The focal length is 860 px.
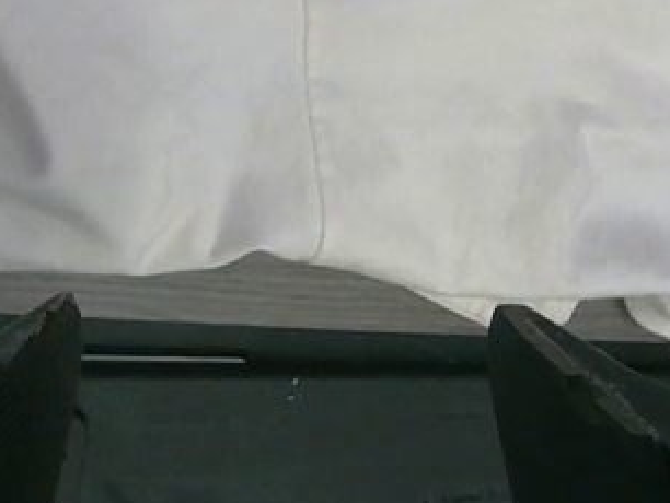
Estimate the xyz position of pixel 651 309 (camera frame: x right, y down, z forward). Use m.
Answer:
(0.159, 0.029, 0.437)

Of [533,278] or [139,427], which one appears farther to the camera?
[533,278]

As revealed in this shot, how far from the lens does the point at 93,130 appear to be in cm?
24.7

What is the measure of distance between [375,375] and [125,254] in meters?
0.140

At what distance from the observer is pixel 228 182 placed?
0.901 feet

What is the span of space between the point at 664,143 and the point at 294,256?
199mm

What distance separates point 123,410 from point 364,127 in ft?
0.432

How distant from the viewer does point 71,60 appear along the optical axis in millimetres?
243

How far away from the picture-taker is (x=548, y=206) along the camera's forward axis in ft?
1.196

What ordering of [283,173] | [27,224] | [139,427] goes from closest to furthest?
[27,224] < [283,173] < [139,427]

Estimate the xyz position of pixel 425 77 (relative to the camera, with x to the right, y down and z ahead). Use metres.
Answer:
(0.033, -0.064, 0.316)

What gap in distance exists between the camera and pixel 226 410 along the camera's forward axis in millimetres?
328

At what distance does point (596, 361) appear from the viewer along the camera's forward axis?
11.2 centimetres

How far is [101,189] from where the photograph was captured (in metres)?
0.251

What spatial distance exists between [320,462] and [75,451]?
0.345 ft

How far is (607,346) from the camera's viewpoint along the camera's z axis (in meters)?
0.449

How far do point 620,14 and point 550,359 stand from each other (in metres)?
0.282

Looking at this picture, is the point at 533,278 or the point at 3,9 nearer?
the point at 3,9

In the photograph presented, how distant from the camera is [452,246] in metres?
0.342

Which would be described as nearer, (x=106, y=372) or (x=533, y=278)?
(x=106, y=372)

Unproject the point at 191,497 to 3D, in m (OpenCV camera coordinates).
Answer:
(-0.054, 0.093, 0.327)

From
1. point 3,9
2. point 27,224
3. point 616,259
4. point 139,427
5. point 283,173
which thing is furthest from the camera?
point 616,259

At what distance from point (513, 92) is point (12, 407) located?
271 mm
